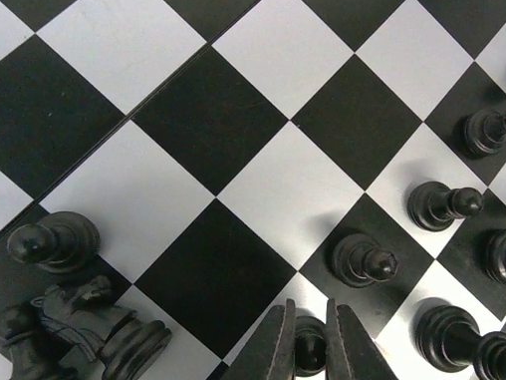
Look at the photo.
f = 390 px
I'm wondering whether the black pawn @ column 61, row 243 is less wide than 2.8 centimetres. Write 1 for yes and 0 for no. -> 1
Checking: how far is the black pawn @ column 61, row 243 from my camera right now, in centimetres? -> I'd estimate 8.8 centimetres.
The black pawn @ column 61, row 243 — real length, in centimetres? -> Best guess, 2.0 centimetres.
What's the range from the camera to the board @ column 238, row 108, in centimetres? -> 11.4 centimetres.
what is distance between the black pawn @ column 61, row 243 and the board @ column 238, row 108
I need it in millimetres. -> It comes to 57 millimetres.
